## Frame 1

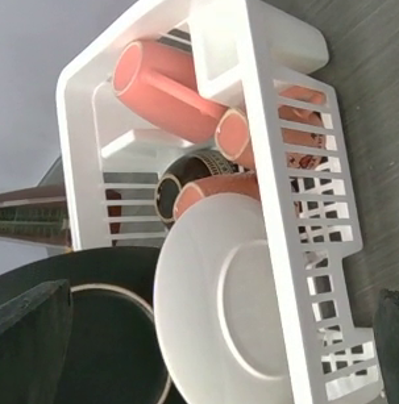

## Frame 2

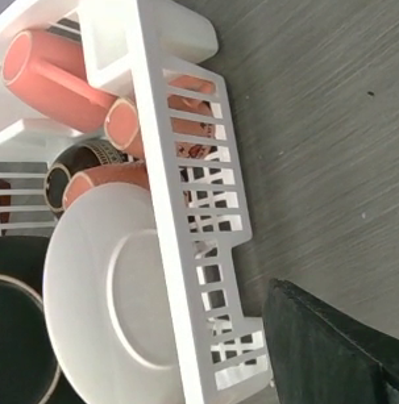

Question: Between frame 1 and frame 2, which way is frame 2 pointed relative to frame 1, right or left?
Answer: right

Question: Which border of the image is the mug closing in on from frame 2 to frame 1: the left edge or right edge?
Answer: right edge

